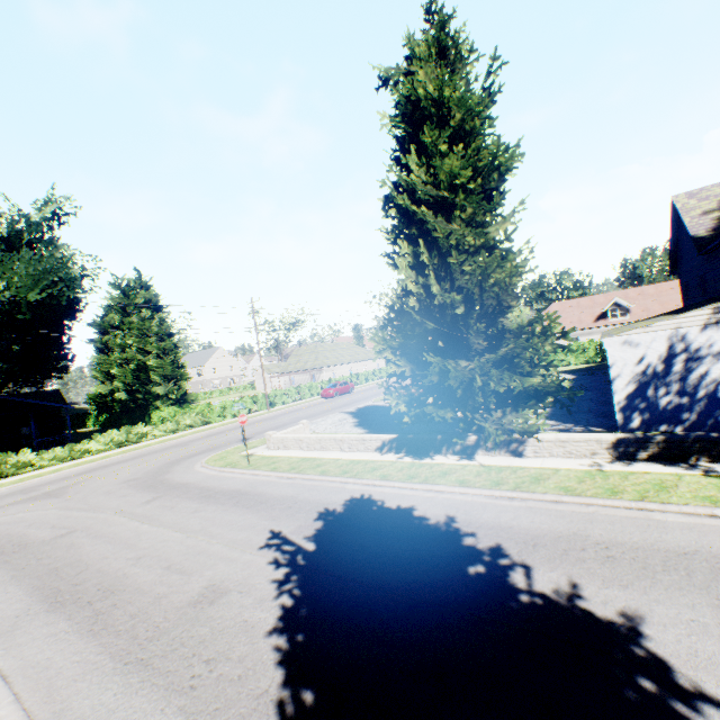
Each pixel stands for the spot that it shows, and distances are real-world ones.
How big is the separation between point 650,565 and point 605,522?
1.51 meters

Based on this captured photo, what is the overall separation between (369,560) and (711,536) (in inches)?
249

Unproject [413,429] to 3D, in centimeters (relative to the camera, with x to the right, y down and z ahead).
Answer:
(281, 364, 1894)

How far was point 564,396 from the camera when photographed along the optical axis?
1211 centimetres

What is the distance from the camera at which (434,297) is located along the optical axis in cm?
1314

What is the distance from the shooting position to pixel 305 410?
34.0 meters

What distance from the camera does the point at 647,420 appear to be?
1280 centimetres

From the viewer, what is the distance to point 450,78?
11.9m

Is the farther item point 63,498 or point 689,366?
point 63,498

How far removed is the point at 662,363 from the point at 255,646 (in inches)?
571

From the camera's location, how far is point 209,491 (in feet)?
44.9

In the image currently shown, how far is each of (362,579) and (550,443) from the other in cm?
768

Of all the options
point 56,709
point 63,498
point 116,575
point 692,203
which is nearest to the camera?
point 56,709

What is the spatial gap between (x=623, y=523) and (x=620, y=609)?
2.72 meters

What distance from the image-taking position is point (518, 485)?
9719mm

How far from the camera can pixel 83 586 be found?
319 inches

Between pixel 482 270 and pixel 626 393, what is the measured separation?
23.9 ft

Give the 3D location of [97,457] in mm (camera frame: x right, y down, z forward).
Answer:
(-17923, 6640, 24562)

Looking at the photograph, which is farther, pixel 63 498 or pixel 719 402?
pixel 63 498

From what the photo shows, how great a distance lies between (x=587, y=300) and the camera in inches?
2026

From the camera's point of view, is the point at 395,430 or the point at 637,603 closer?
the point at 637,603

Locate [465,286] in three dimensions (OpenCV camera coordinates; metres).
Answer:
(3.77, -2.64, 12.90)

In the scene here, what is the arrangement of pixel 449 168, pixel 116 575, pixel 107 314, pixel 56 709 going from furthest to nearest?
pixel 107 314 > pixel 449 168 > pixel 116 575 > pixel 56 709
